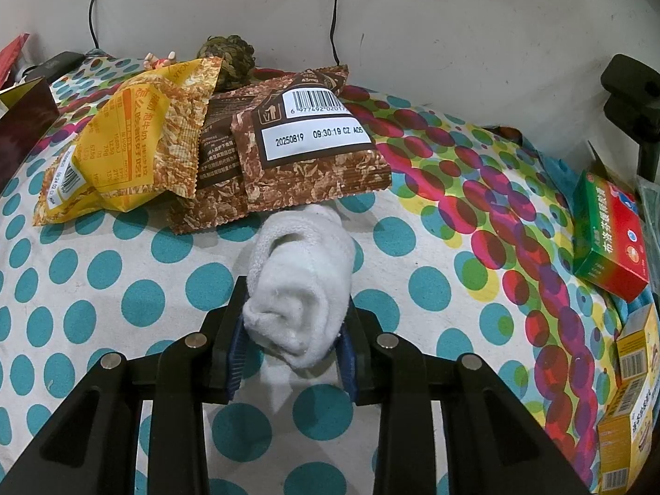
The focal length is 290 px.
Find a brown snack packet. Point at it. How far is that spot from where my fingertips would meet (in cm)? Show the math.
Where the fingertips would meet: at (293, 292), depth ~ 12.9 cm
Brown snack packet: at (303, 150), depth ~ 12.5 cm
Forward = object depth - fingertip depth = 12.5 - 12.9 = -0.4 cm
Right of the fingertips ~ 0.4 cm
Down from the fingertips ~ -6.5 cm
Distance = sqrt(forward**2 + right**2 + down**2) = sqrt((-0.4)**2 + 0.4**2 + (-6.5)**2) = 6.5 cm
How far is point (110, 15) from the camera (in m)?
0.28
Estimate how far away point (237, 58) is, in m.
0.22
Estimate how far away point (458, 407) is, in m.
0.05
